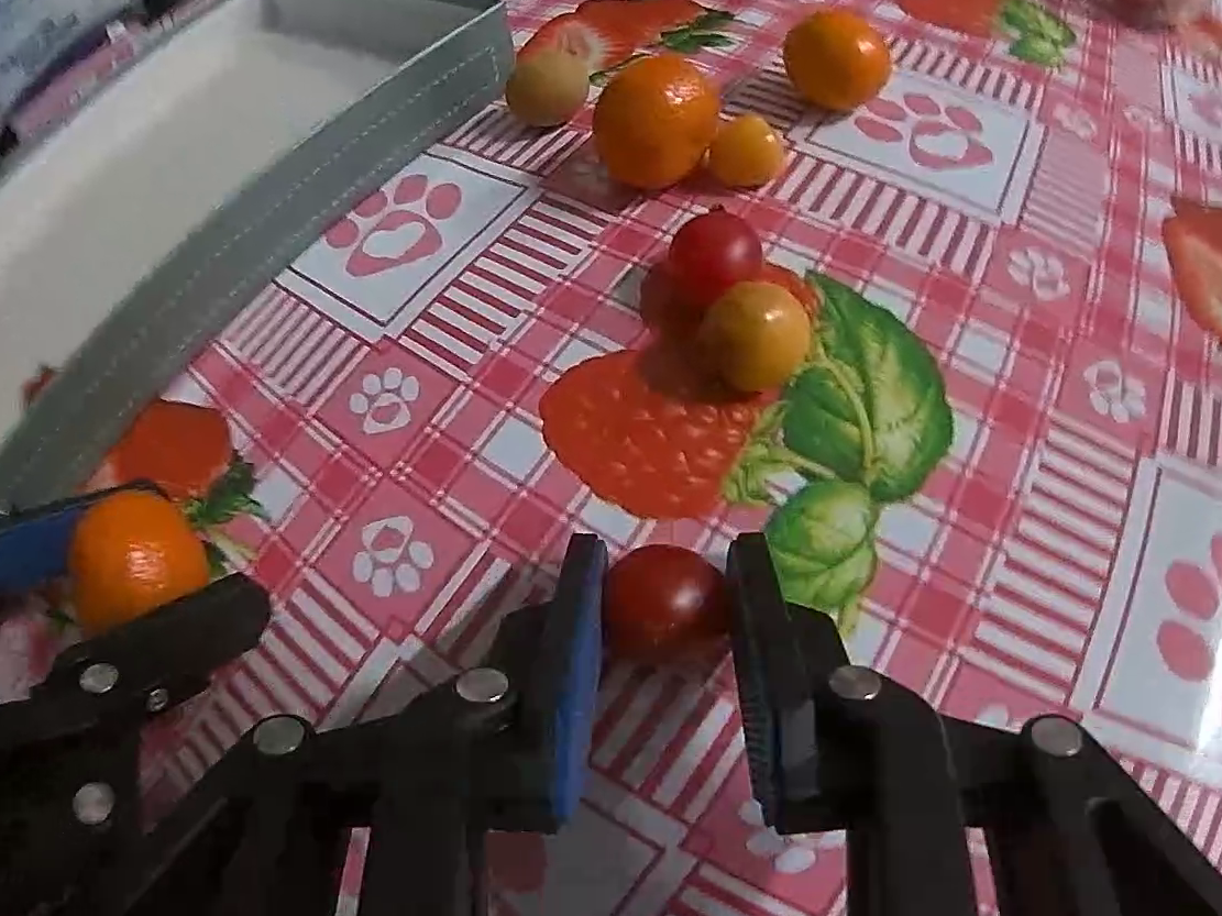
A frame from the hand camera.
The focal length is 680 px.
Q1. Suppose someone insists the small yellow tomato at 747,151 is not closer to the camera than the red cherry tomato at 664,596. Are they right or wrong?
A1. right

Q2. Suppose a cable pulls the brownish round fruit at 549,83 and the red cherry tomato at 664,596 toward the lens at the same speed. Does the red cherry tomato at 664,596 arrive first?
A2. yes

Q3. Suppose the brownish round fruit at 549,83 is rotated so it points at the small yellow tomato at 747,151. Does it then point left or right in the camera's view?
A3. right

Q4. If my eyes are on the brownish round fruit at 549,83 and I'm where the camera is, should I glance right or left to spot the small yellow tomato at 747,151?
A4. right

